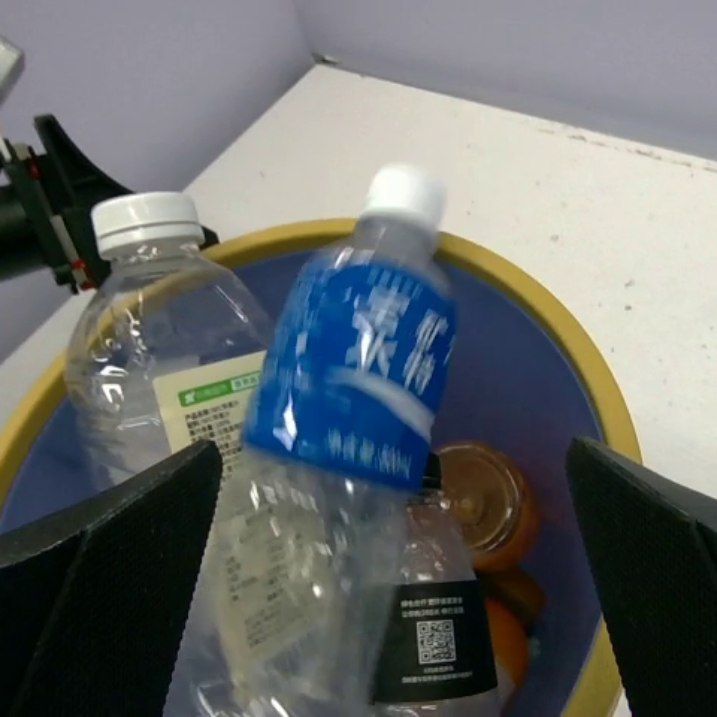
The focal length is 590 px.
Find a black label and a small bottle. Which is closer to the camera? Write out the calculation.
Black label: pixel (438, 650), depth: about 23.5 cm
Small bottle: pixel (487, 492), depth: about 30.1 cm
Comparison: 23.5 < 30.1
Answer: black label
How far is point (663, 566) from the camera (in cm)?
9.6
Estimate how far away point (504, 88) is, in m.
0.731
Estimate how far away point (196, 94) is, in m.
0.775
